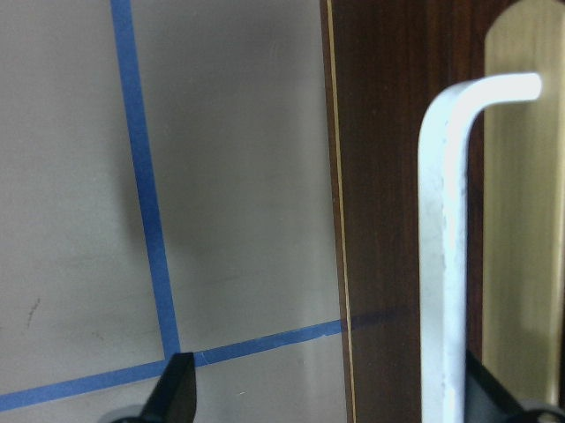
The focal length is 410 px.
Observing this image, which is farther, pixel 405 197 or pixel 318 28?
pixel 318 28

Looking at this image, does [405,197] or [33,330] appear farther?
[33,330]

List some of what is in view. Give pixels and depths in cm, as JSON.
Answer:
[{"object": "silver bar handle", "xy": [446, 247], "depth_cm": 11.9}]

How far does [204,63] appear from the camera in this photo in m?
0.240

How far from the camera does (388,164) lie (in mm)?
209

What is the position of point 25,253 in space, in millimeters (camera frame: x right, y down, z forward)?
(-144, 22, 226)

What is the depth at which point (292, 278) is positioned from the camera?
0.908ft

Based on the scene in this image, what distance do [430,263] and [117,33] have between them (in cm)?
20.3

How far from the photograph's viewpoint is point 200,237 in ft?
0.833

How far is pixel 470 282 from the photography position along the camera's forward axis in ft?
0.505

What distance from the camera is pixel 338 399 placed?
0.303 metres

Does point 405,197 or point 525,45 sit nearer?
point 525,45

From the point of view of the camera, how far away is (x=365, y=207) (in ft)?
0.786

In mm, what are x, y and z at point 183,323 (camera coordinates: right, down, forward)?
(-64, 70, 259)

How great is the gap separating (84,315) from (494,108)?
0.234m

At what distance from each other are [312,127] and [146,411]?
197 millimetres

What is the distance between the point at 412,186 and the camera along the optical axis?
19.4cm

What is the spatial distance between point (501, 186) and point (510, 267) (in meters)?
0.027
